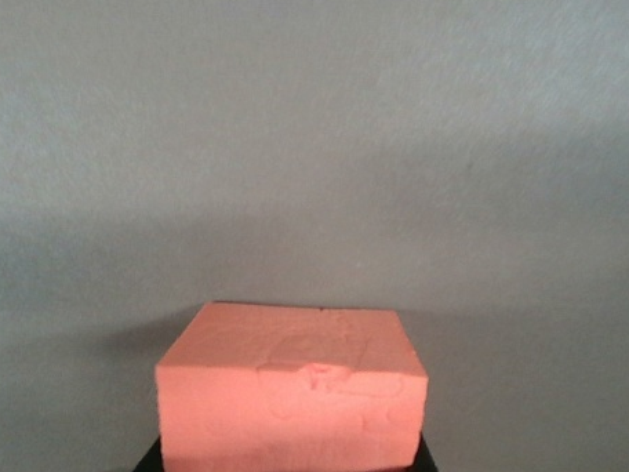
[request] What's the distance to pixel (553, 363) from the camera position (m)? Leave out the unit.
[reply] 0.180
[request] How much distance separates the camera from pixel (538, 229) (m)? Leave out the unit.
[reply] 0.175
[request] what is distance of pixel (87, 284) to the camera
Give it in m. Leave out the unit.
[reply] 0.176
[request] Checking: how far is pixel (620, 35) from my camera right now (m)? Leave out the unit.
[reply] 0.167
[request] Can you tell how far pixel (51, 94) is from the camera (m)? Leave out the unit.
[reply] 0.169
[request] depth from camera for pixel (324, 280)
Give it in m. Leave out the unit.
[reply] 0.176
[request] distance pixel (279, 158) and pixel (553, 363)
Give it in m. Leave out the unit.
[reply] 0.117
